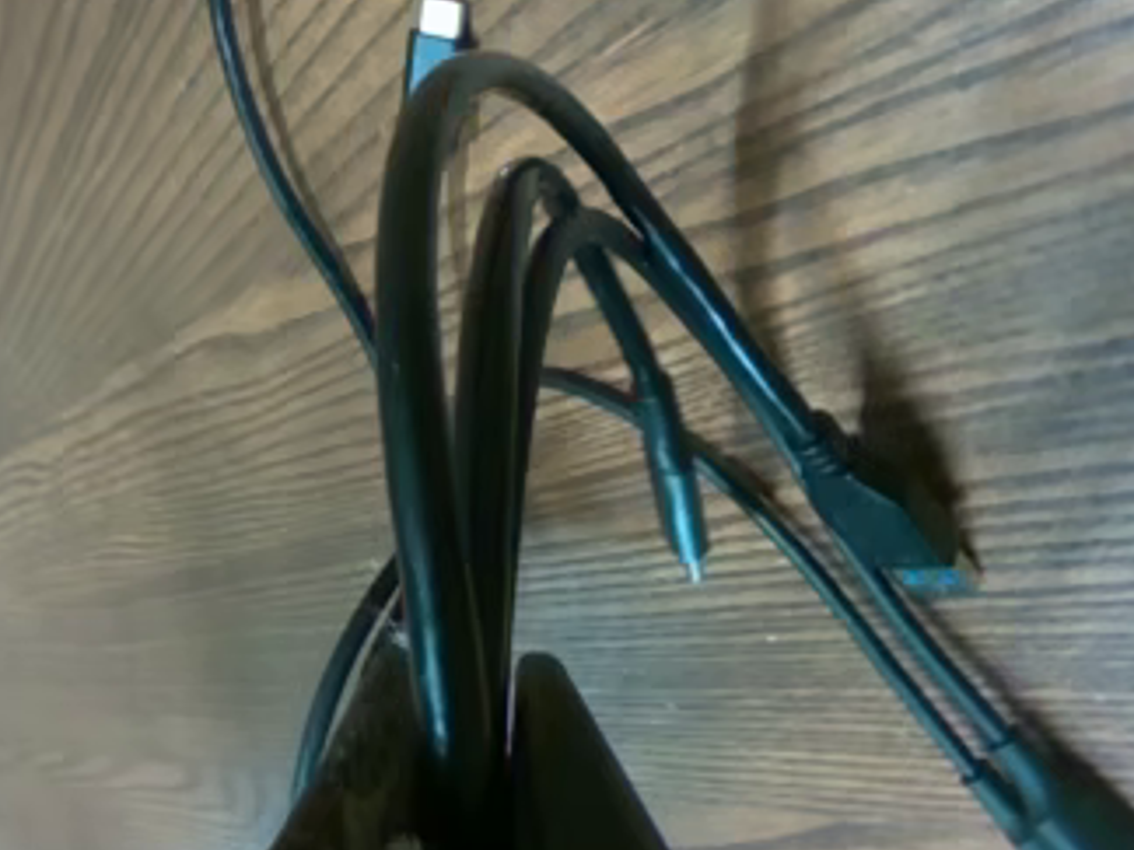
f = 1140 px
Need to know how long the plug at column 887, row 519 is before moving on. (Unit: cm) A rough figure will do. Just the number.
3
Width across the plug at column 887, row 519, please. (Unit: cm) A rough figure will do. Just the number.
2
